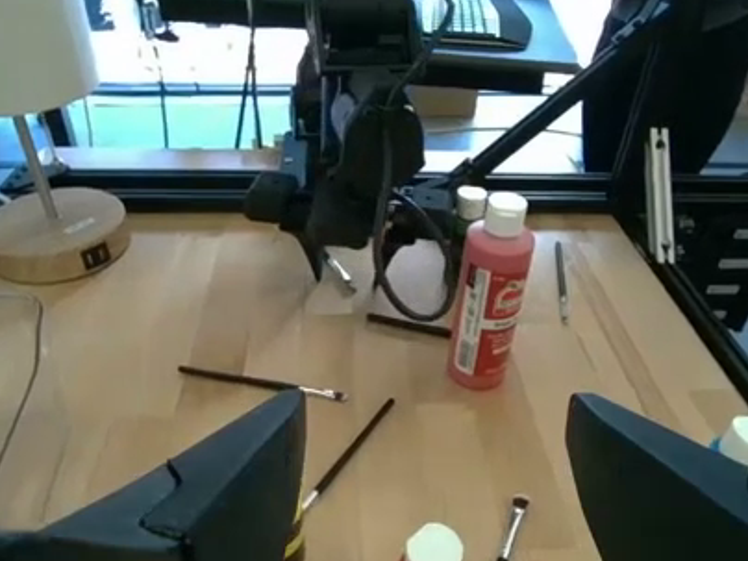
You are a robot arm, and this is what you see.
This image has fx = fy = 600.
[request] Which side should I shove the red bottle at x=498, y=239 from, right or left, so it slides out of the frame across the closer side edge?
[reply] left
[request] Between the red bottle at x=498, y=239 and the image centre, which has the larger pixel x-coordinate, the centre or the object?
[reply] the object
